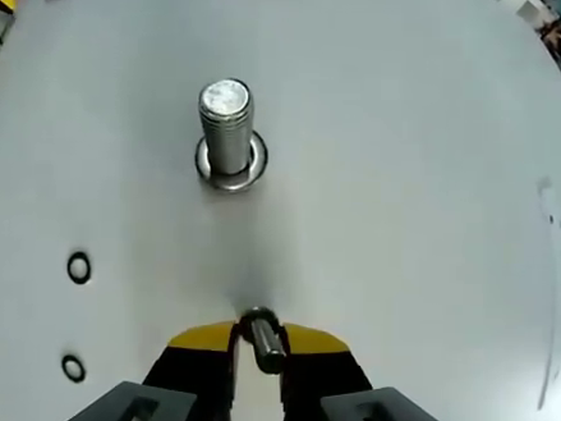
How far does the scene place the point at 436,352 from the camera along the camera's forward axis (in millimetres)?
141

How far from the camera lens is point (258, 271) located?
137 millimetres

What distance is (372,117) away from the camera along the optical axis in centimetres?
17.0

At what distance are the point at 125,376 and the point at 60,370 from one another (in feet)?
0.161

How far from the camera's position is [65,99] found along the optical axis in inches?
5.51

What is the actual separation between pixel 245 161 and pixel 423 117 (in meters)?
0.147

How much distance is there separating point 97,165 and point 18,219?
0.244 ft

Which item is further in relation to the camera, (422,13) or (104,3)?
(422,13)

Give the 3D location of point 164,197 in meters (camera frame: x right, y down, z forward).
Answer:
(-0.063, -0.007, 0.137)

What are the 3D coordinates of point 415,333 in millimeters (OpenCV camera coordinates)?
(86, 75, 142)

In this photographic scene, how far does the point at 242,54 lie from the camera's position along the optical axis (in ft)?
0.547

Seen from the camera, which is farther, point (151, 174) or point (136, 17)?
point (136, 17)

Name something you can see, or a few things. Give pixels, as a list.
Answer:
- small bolt (263,341)

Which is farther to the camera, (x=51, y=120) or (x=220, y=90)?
(x=51, y=120)

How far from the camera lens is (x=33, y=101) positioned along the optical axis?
0.443 feet

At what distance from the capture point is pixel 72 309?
0.374 feet

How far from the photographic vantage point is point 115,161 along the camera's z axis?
13.7cm

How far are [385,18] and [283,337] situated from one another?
28.2cm
